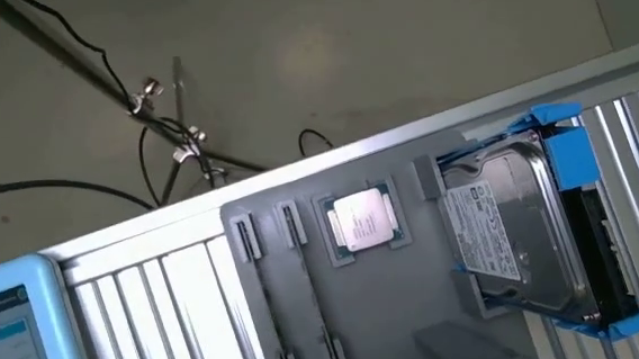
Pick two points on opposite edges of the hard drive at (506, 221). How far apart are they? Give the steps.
Real size: about 9.9 cm
Endpoints: (481, 147), (536, 309)
Size in pixels = sqrt((536 - 481)^2 + (309 - 147)^2) = 171 px
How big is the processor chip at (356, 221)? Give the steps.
Real size: about 4.9 cm
Endpoints: (331, 230), (393, 210)
Size in pixels = sqrt((393 - 331)^2 + (230 - 210)^2) = 65 px
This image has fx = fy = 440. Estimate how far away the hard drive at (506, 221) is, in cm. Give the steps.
Distance = focal length * real size / size in pixels = 440 * 9.9 / 171 = 25.5 cm
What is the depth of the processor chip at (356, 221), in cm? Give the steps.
Distance = focal length * real size / size in pixels = 440 * 4.9 / 65 = 33.2 cm
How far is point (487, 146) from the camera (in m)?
0.254
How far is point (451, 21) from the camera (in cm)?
124.6
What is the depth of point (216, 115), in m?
1.218
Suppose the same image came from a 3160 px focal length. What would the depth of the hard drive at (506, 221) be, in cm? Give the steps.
Distance = focal length * real size / size in pixels = 3160 * 9.9 / 171 = 182.9 cm
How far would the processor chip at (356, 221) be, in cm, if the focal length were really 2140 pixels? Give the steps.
Distance = focal length * real size / size in pixels = 2140 * 4.9 / 65 = 161.3 cm
